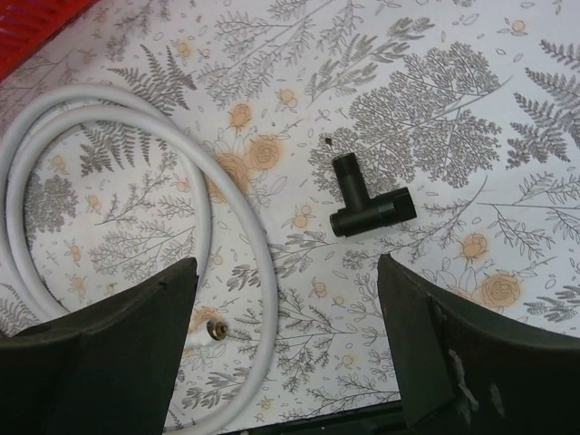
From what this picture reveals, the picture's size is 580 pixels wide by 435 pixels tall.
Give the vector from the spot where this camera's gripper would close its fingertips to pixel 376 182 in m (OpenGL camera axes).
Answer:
(0.071, 0.051, -0.138)

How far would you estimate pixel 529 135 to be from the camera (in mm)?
255

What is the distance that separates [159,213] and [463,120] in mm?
277

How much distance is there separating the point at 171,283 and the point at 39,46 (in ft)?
1.249

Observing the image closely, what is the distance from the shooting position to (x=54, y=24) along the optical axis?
13.14 inches

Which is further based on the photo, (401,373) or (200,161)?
(200,161)

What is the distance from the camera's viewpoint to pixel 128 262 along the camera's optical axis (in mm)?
362

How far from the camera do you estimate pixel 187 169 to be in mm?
317

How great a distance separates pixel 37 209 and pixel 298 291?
30.2cm

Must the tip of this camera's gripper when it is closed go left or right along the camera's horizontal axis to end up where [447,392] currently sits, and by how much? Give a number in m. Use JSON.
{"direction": "right", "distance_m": 0.038}

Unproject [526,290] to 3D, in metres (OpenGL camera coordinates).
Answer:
(0.179, -0.053, -0.268)

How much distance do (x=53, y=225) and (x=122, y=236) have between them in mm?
91

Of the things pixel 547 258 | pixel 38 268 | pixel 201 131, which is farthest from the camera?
pixel 38 268

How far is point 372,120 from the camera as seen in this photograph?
0.927 ft

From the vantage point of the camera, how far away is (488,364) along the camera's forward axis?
0.217 ft

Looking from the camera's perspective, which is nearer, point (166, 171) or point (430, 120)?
point (430, 120)

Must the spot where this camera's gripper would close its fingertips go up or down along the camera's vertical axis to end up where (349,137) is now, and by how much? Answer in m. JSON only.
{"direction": "up", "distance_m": 0.087}

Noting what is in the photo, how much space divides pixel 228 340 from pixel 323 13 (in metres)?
0.300

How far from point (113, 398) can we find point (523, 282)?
287mm

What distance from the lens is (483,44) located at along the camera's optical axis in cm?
25.6

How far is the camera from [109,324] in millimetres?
80

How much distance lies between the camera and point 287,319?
12.72 inches

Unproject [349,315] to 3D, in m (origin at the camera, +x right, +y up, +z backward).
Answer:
(0.051, -0.082, -0.308)

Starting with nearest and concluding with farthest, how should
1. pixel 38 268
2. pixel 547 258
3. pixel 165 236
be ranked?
pixel 547 258 < pixel 165 236 < pixel 38 268

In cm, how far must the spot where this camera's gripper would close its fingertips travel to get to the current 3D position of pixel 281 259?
16.9

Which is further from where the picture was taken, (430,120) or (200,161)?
(200,161)

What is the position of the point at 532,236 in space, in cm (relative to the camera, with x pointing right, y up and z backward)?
(18.0, -1.1, -26.3)
